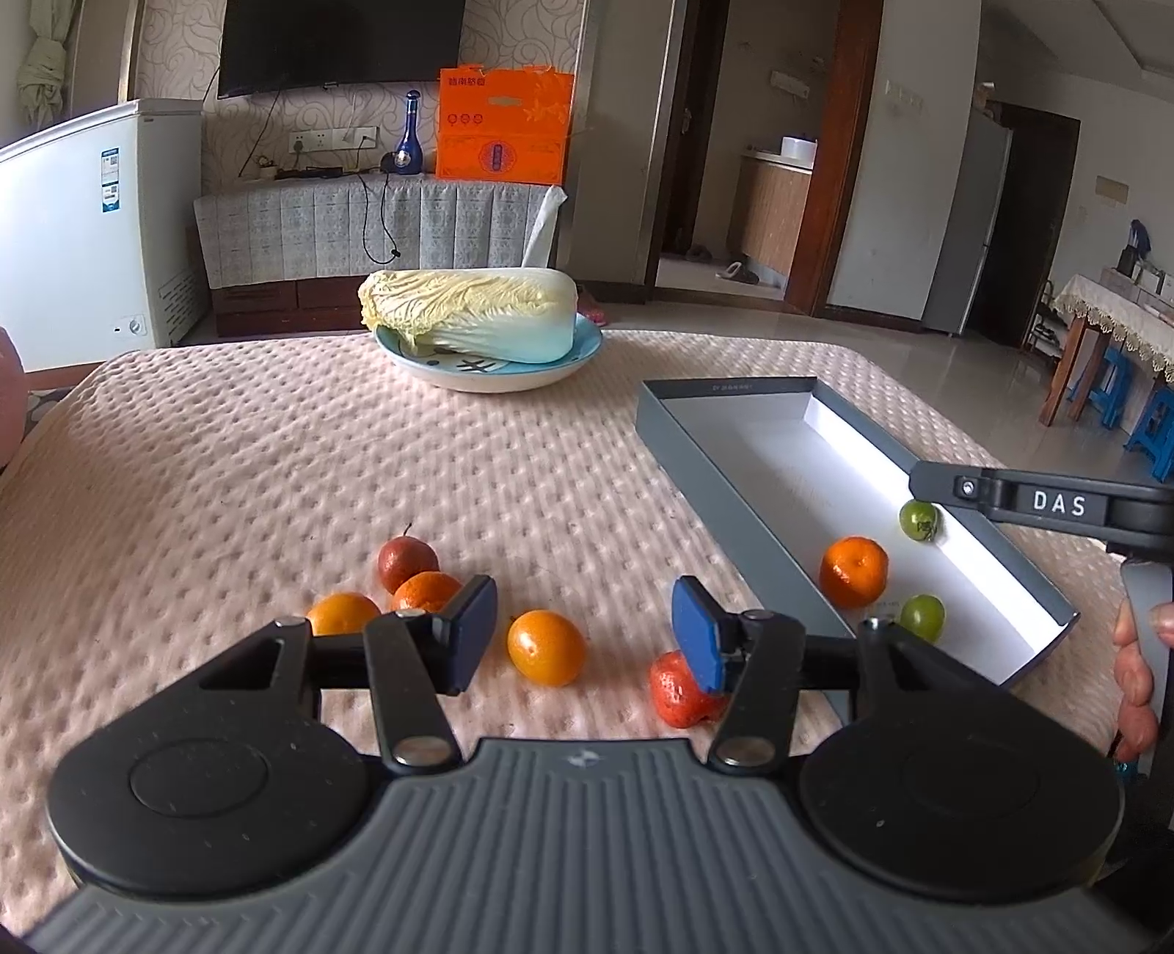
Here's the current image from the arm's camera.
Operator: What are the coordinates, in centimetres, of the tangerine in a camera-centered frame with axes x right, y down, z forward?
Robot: (14.0, 5.8, 25.8)
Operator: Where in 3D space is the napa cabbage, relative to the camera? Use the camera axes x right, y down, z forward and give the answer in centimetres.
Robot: (-9.5, -12.3, 43.7)
